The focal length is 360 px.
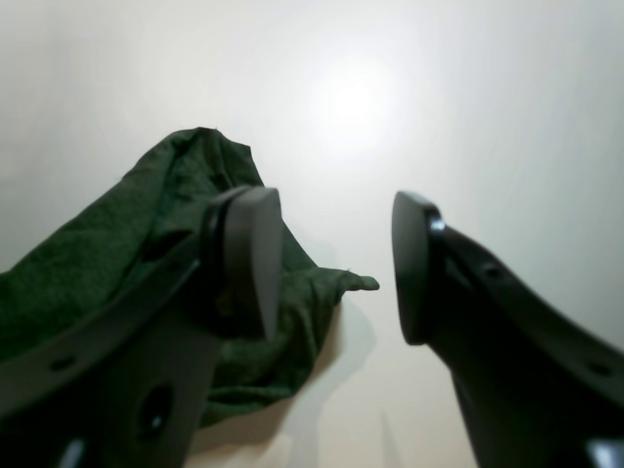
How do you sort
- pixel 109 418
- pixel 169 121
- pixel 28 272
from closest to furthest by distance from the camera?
pixel 109 418 → pixel 28 272 → pixel 169 121

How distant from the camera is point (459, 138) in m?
0.281

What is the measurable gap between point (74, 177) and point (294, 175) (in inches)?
5.21

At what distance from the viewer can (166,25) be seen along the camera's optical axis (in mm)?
255

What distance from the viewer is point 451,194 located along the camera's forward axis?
0.267 meters

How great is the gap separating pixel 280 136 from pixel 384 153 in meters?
0.078

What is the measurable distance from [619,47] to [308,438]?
18.58 inches

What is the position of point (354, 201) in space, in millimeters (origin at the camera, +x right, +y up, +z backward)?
(31, 23, -251)

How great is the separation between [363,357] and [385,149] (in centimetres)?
15.0

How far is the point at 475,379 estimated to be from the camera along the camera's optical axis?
0.071 m

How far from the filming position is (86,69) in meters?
0.237

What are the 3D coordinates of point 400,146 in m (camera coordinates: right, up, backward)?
(0.068, 0.067, -0.268)

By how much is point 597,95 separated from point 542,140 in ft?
0.308

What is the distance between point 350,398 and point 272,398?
0.055m

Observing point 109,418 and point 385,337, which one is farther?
point 385,337

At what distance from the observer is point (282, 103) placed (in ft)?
0.846

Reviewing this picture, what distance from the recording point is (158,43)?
0.251 m

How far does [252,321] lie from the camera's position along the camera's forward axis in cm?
9.2

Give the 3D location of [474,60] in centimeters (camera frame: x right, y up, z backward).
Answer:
(14.3, 15.2, -30.3)

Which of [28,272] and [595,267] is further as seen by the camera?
[595,267]

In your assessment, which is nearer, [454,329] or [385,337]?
[454,329]

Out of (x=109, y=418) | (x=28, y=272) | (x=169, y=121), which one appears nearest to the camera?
(x=109, y=418)

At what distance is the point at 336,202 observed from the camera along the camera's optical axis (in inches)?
9.77
